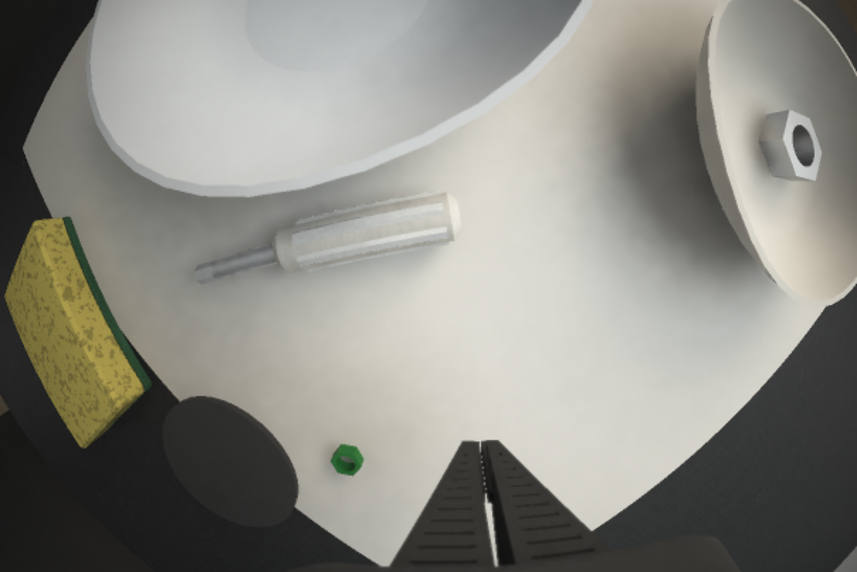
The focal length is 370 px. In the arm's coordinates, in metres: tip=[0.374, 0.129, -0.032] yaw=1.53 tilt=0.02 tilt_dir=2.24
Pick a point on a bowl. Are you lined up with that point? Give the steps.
Bowl: at (758, 87)
Going straight down, the gripper lands at: (471, 397)
Offset right in the image ~ 0.143 m
Offset up in the image ~ 0.154 m
Image right, in the arm's axes = (cos(yaw), sin(yaw)) = (cos(1.53), sin(1.53)) = (0.041, 0.999)
Image up, in the arm's axes = (-sin(yaw), cos(yaw)) = (-0.999, 0.041)
Move = offset right * image right + offset up * image up = 0.143 * (0.041, 0.999) + 0.154 * (-0.999, 0.041) = (-0.148, 0.149) m
New position = tip + move = (0.374, 0.129) + (-0.148, 0.149) = (0.226, 0.278) m
Length of the move = sqrt((-0.148)**2 + 0.149**2) = 0.210 m
Lined up (within 0.02 m)? 0.210 >= 0.02, so no
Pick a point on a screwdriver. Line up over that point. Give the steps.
Screwdriver: at (349, 236)
Going straight down, the gripper lands at: (471, 397)
Offset right in the image ~ -0.042 m
Offset up in the image ~ 0.067 m
Image right, in the arm's axes = (cos(yaw), sin(yaw)) = (cos(1.53), sin(1.53)) = (0.041, 0.999)
Image up, in the arm's axes = (-sin(yaw), cos(yaw)) = (-0.999, 0.041)
Move = offset right * image right + offset up * image up = -0.042 * (0.041, 0.999) + 0.067 * (-0.999, 0.041) = (-0.069, -0.039) m
New position = tip + move = (0.374, 0.129) + (-0.069, -0.039) = (0.305, 0.090) m
Length of the move = sqrt((-0.069)**2 + (-0.039)**2) = 0.079 m
Lined up before the move (within 0.02 m)? 0.079 >= 0.02, so no
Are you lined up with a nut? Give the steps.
Nut: at (344, 464)
Going straight down, the gripper lands at: (471, 397)
Offset right in the image ~ -0.060 m
Offset up in the image ~ -0.035 m
Image right, in the arm's axes = (cos(yaw), sin(yaw)) = (cos(1.53), sin(1.53)) = (0.041, 0.999)
Image up, in the arm's axes = (-sin(yaw), cos(yaw)) = (-0.999, 0.041)
Move = offset right * image right + offset up * image up = -0.060 * (0.041, 0.999) + (-0.035) * (-0.999, 0.041) = (0.033, -0.061) m
New position = tip + move = (0.374, 0.129) + (0.033, -0.061) = (0.407, 0.068) m
Length of the move = sqrt(0.033**2 + (-0.061)**2) = 0.069 m
Lined up (within 0.02 m)? 0.069 >= 0.02, so no
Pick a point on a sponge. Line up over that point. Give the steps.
Sponge: at (73, 332)
Going straight down, the gripper lands at: (471, 397)
Offset right in the image ~ -0.192 m
Offset up in the image ~ 0.039 m
Image right, in the arm's axes = (cos(yaw), sin(yaw)) = (cos(1.53), sin(1.53)) = (0.041, 0.999)
Image up, in the arm's axes = (-sin(yaw), cos(yaw)) = (-0.999, 0.041)
Move = offset right * image right + offset up * image up = -0.192 * (0.041, 0.999) + 0.039 * (-0.999, 0.041) = (-0.047, -0.190) m
New position = tip + move = (0.374, 0.129) + (-0.047, -0.190) = (0.327, -0.061) m
Length of the move = sqrt((-0.047)**2 + (-0.190)**2) = 0.196 m
Lined up before the move (within 0.02 m)? 0.196 >= 0.02, so no
